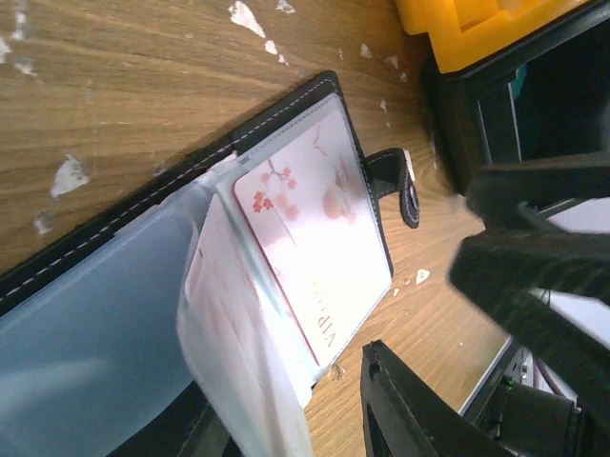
Sideways, where's the black card holder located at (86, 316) compared to the fingertips? No need to be exact. Answer: Left 2 inches.
Does the robot need to move its hand up or down, as its camera sees things, to point at the black card holder? Answer: Up.
Would the yellow bin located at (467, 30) remain out ahead of the end effector after it moves 6 inches forward? Return a boolean. Answer: False
Using the camera on my hand, how far up or down is the yellow bin from where I point? No need to be exact. Answer: Up 3 inches.
Does the yellow bin sit on the left-hand side of the gripper in this picture? Return a boolean. Answer: False
